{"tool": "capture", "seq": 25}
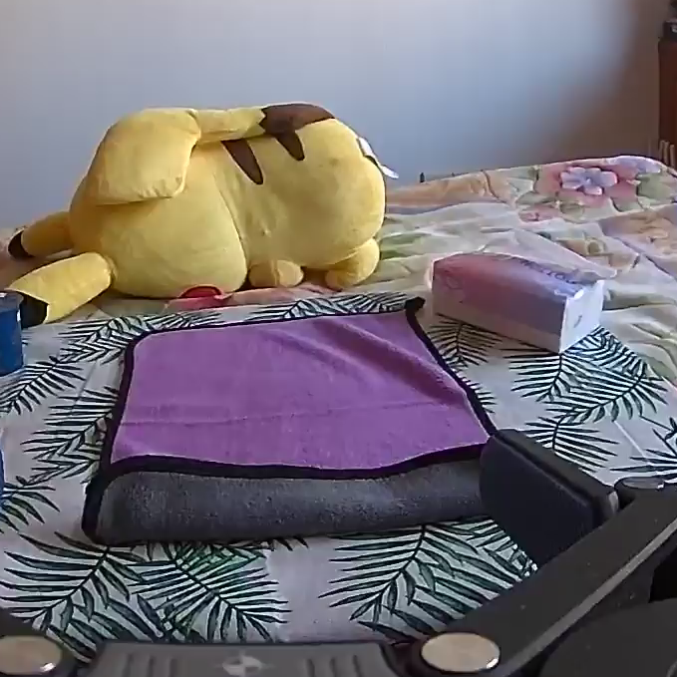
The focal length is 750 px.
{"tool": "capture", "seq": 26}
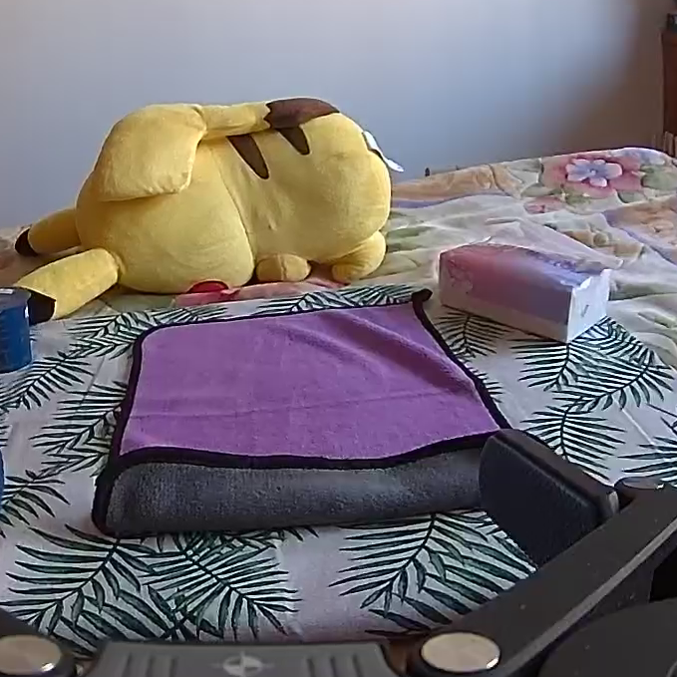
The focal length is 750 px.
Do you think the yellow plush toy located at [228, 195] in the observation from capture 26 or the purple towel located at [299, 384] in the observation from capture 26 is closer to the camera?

The purple towel.

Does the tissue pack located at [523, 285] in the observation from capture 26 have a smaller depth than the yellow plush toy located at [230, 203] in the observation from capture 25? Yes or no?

Yes.

